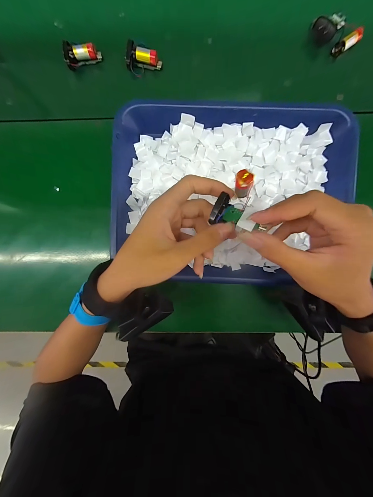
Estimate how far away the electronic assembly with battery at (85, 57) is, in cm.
27.7
